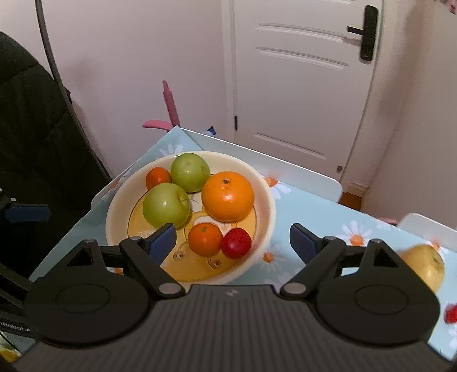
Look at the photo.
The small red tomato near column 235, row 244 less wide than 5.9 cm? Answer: Yes
